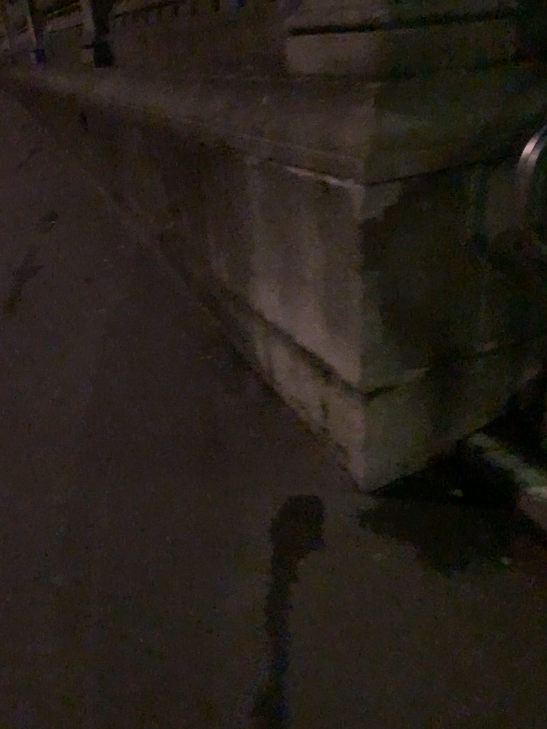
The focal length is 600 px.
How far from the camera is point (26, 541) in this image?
1714 millimetres

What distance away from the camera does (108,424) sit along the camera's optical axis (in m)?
2.13

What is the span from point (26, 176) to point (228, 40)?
331 cm

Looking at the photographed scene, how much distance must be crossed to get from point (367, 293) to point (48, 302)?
1992 mm

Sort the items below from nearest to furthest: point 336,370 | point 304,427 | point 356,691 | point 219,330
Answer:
point 356,691 → point 336,370 → point 304,427 → point 219,330

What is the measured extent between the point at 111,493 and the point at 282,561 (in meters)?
0.59

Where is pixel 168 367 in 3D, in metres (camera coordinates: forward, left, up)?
(2.41, 0.42, -0.04)

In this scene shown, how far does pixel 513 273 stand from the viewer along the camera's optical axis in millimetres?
1668

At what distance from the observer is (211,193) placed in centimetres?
227

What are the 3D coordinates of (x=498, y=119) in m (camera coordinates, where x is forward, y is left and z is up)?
(1.45, -0.54, 0.57)

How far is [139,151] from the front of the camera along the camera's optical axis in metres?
3.02

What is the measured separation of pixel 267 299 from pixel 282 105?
604mm

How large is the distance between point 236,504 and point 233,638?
425mm

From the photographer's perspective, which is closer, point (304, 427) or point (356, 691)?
point (356, 691)

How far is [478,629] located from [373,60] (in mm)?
1334

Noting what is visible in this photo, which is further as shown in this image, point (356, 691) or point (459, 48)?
point (459, 48)

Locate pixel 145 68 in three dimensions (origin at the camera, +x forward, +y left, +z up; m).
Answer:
(3.02, 0.63, 1.44)

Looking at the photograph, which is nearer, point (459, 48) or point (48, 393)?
point (459, 48)

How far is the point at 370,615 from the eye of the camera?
1434 mm

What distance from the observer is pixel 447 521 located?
5.44 feet

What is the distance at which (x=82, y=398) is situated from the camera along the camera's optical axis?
2.27 meters

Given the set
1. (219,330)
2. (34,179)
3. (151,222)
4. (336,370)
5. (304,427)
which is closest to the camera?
(336,370)

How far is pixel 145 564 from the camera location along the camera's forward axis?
1616 mm
